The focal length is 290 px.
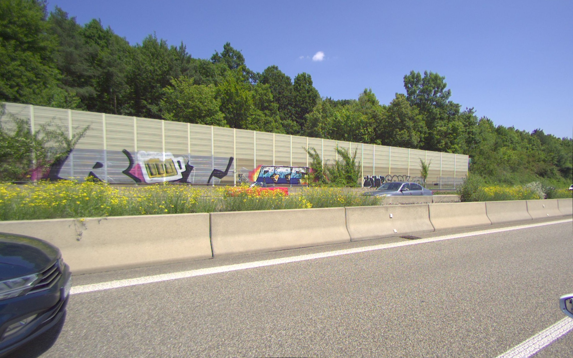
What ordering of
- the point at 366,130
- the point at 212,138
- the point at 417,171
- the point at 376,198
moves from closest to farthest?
the point at 376,198, the point at 212,138, the point at 417,171, the point at 366,130

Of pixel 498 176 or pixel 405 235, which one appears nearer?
pixel 405 235

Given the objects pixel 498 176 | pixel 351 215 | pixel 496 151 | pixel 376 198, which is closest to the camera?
pixel 351 215

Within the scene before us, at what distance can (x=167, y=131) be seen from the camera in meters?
23.8

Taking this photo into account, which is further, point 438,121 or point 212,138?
point 438,121

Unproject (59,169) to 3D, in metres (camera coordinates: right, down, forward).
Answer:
(-15.82, -0.76, 20.29)

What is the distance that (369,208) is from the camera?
8.10m

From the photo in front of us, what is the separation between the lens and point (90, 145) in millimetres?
21131

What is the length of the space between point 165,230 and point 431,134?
49201 mm

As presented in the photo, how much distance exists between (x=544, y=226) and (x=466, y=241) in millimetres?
5179

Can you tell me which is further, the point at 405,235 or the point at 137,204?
the point at 405,235

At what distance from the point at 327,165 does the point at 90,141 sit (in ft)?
71.4

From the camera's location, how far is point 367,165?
35.8 metres

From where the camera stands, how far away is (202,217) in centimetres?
569

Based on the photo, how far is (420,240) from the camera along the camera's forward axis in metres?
7.59

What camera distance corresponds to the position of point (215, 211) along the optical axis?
596 cm

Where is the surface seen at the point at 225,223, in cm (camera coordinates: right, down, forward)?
(-128, 81, 590)

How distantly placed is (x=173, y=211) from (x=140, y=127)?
19285 millimetres

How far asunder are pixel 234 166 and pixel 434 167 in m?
31.7

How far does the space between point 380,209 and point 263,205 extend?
3.39 meters

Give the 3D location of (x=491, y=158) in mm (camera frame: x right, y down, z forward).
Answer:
(43874, -4750, 63632)

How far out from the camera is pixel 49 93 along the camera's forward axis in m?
21.4

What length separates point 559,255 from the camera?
6.16 meters
